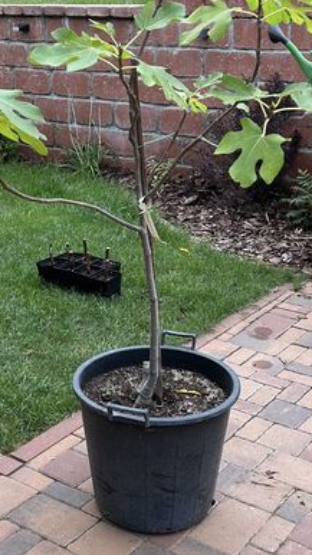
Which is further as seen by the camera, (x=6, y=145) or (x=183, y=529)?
(x=6, y=145)

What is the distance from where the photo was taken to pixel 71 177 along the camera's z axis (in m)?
5.08

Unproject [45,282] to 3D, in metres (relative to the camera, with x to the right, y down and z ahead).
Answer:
(-0.47, 0.02, 3.55)

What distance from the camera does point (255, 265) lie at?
3.89 m

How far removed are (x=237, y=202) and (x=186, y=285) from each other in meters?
1.09

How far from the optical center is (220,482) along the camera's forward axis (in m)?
2.38

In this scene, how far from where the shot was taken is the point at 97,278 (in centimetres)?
342

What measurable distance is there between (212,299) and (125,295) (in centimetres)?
36

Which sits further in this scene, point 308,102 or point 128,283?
point 128,283

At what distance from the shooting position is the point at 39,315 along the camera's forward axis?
3249mm

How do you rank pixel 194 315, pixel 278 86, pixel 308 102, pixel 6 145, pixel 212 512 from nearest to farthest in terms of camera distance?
pixel 308 102, pixel 212 512, pixel 194 315, pixel 278 86, pixel 6 145

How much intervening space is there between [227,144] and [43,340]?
139cm

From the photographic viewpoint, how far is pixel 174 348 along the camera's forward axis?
7.77ft

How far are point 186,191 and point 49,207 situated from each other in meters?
0.82

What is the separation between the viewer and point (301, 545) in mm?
2128

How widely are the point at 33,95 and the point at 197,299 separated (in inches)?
104

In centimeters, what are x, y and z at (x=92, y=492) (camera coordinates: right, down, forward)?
(-17, 58, 233)

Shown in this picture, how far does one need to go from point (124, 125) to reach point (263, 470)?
318cm

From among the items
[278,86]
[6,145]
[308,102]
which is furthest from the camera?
[6,145]

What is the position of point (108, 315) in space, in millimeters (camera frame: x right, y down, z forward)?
(-186, 145, 3270)

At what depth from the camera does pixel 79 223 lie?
14.2 feet

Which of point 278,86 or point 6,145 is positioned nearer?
point 278,86

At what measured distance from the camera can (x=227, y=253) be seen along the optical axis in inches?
160
